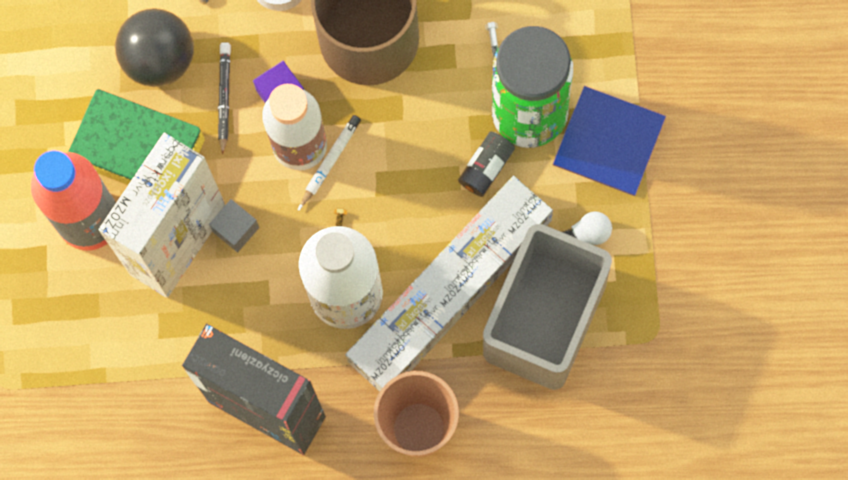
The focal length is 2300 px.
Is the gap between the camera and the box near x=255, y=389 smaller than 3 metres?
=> Yes.
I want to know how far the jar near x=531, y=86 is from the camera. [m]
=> 1.81
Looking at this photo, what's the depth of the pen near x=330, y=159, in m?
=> 1.95
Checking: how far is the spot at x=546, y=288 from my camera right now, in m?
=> 1.92
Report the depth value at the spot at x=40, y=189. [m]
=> 1.82
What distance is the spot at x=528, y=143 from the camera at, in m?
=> 1.94
